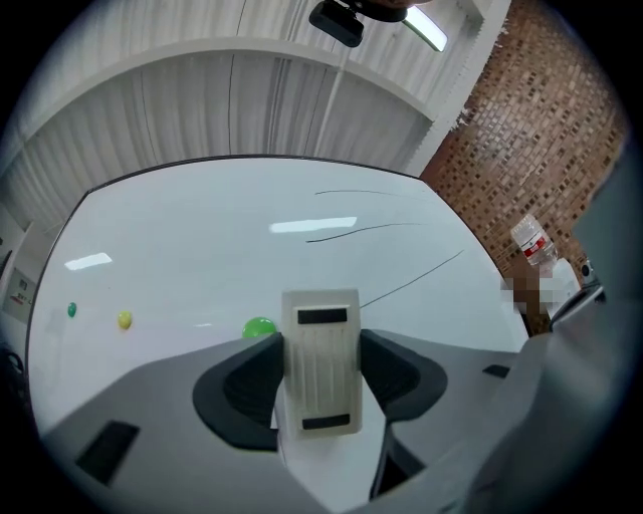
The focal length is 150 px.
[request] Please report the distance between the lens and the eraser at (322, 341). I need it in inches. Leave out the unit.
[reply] 3.8
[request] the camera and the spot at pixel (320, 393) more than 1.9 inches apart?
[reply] yes
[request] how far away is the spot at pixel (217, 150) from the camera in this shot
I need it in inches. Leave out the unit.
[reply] 44.8
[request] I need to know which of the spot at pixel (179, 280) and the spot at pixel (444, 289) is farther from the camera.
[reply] spot at pixel (444, 289)
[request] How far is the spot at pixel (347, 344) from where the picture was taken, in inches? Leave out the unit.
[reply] 3.8
